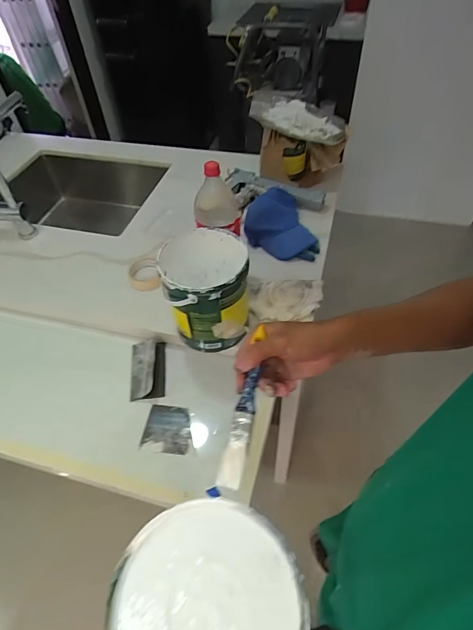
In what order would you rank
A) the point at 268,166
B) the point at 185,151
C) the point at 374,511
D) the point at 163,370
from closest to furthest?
the point at 374,511
the point at 163,370
the point at 268,166
the point at 185,151

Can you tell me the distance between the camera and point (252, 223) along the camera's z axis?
3.381ft

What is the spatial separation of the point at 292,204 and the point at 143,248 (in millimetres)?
455

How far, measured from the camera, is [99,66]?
232.4 cm

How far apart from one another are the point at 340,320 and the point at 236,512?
24.0cm

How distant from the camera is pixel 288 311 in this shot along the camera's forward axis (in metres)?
0.883

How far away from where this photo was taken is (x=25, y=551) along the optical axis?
2.077m

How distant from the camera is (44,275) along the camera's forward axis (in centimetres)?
105.5

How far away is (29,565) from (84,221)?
1921mm

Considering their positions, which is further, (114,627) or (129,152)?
(129,152)

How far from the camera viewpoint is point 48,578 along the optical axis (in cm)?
218.1

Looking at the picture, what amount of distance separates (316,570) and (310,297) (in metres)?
1.027

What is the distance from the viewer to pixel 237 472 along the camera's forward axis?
38.2cm

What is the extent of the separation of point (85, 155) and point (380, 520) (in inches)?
58.76

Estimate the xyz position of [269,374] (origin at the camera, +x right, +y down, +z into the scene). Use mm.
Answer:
(41, 74, 475)

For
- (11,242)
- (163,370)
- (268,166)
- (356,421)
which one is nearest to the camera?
(163,370)

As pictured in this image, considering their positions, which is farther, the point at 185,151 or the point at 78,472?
the point at 185,151

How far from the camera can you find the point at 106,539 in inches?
93.39

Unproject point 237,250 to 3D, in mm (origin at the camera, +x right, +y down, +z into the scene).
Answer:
(2, -136, 802)

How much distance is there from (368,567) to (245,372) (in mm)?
228

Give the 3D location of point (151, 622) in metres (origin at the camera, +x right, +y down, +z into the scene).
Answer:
(-0.074, 0.268, 0.333)

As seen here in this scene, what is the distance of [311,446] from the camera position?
4.990ft

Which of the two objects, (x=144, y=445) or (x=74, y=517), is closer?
(x=144, y=445)
